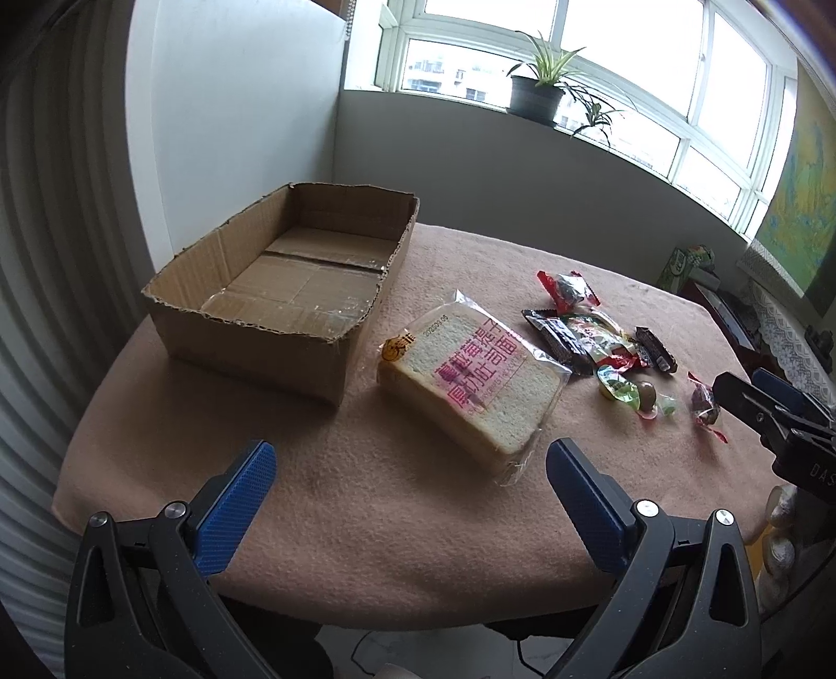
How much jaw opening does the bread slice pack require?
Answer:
Approx. 10.7 centimeters
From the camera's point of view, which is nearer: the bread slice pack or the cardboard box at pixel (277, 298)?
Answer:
The bread slice pack
